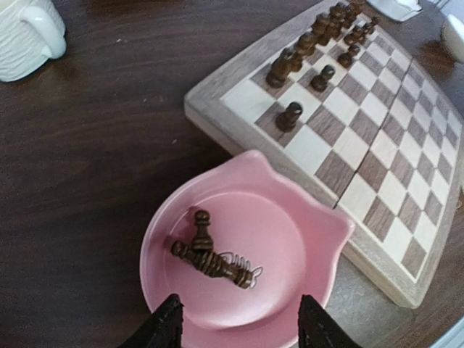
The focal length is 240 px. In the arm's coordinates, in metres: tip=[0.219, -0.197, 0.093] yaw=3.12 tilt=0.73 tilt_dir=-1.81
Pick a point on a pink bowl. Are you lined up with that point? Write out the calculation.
Pink bowl: at (268, 222)
Going straight down, the gripper lands at: (221, 284)
Offset right in the image ≈ 0.035 m
Offset up in the image ≈ 0.046 m
Image right, in the arm's axes = (cos(yaw), sin(yaw)) = (cos(3.12), sin(3.12)) = (-1.000, 0.022)
Image up, in the arm's axes = (-sin(yaw), cos(yaw)) = (-0.022, -1.000)
Move = offset right · image right + offset up · image up = 0.035 · (-1.000, 0.022) + 0.046 · (-0.022, -1.000) = (-0.036, -0.045) m
Goal = tip + move = (0.219, -0.197) + (-0.036, -0.045) = (0.183, -0.242) m
Length of the move = √((-0.036)² + (-0.045)²) = 0.058 m
Lined up (within 0.02 m)? 0.058 ≥ 0.02, so no
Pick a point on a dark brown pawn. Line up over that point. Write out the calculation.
Dark brown pawn: at (286, 121)
Going straight down, the gripper lands at: (221, 284)
Offset right in the image ≈ 0.041 m
Offset up in the image ≈ 0.117 m
Image right, in the arm's axes = (cos(yaw), sin(yaw)) = (cos(3.12), sin(3.12)) = (-1.000, 0.022)
Image up, in the arm's axes = (-sin(yaw), cos(yaw)) = (-0.022, -1.000)
Move = offset right · image right + offset up · image up = 0.041 · (-1.000, 0.022) + 0.117 · (-0.022, -1.000) = (-0.044, -0.116) m
Goal = tip + move = (0.219, -0.197) + (-0.044, -0.116) = (0.175, -0.313) m
Length of the move = √((-0.044)² + (-0.116)²) = 0.124 m
Already lined up (within 0.02 m)? 0.124 ≥ 0.02, so no
